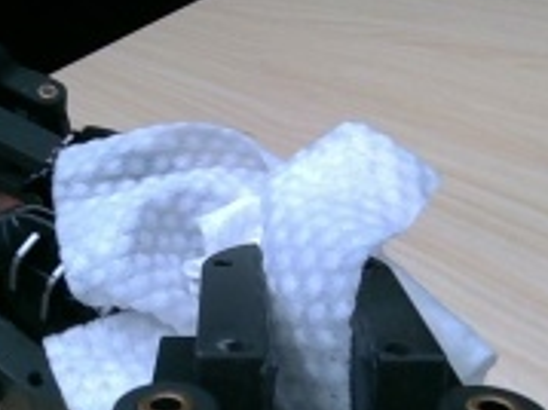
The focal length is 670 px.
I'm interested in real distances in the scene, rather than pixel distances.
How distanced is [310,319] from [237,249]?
0.051 ft

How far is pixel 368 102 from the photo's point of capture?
0.417m

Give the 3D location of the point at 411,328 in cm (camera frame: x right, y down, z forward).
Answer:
(1.6, 1.5, 7.9)

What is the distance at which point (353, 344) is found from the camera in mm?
84

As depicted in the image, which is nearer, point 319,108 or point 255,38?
point 319,108

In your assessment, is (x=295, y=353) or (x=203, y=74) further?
(x=203, y=74)

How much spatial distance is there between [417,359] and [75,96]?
1.564 ft

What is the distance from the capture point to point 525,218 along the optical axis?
0.306 metres

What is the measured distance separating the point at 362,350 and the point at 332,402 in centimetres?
1.2

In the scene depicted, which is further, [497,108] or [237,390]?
[497,108]

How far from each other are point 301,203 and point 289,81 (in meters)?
0.377

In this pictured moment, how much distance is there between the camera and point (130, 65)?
0.534 metres

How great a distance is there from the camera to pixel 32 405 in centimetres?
12.5

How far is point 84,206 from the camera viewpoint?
0.351ft

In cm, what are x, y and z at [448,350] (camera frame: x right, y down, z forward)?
(2.4, 2.0, 9.3)

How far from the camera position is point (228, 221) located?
101 millimetres

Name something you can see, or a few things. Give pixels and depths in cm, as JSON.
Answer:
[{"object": "crumpled white wipe", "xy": [234, 218], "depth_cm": 10.1}]

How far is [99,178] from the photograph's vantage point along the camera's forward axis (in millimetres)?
111
